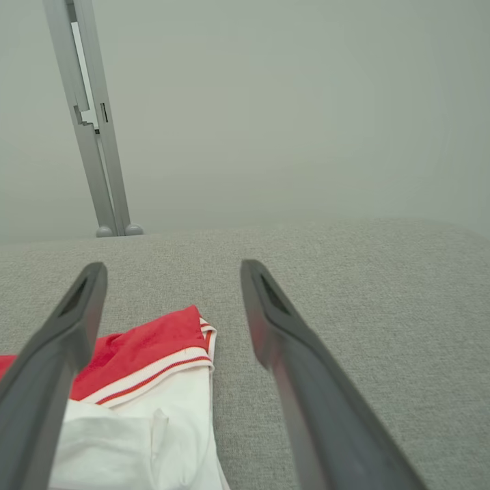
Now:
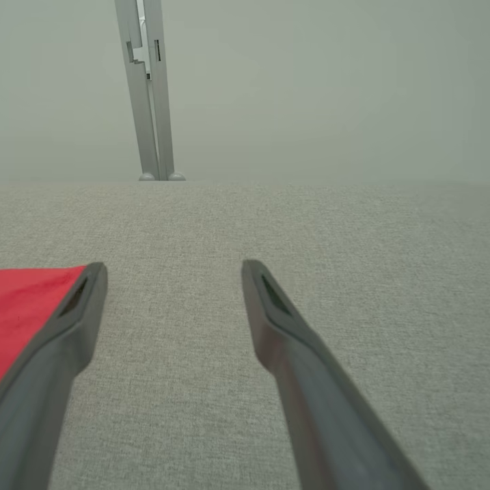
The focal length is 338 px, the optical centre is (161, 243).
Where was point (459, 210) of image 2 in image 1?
[392, 247]
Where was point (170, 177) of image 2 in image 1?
[126, 229]
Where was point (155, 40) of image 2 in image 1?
[101, 103]
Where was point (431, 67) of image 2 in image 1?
[354, 115]
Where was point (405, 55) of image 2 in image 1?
[330, 105]
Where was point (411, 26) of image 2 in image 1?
[332, 81]
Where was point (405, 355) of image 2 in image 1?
hidden
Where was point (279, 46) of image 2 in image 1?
[217, 103]
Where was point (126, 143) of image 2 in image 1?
[81, 199]
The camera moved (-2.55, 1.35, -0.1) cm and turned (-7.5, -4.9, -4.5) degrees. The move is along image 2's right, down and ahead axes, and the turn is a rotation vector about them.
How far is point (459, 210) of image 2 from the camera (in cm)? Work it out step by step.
In image 1: (392, 247)
Lens distortion: too large to triangulate
Estimated depth: about 34.3 cm
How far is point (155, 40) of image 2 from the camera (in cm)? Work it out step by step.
In image 1: (101, 103)
Lens distortion: small
Corrected for the turn = (101, 103) rotated by (7.5, 4.9, 4.5) degrees = (141, 46)
Shift in x = 141 - 155 = -14 px
Pixels from centre = 141 - 161 = -20 px
Depth = (focal length * move right - pixels from centre * move ahead) / shift = (338 * (-2.55) - (-20) * (-0.1)) / (-14) = (-861.9 - 2) / (-14) = -863.9 / (-14) = 61.7 cm
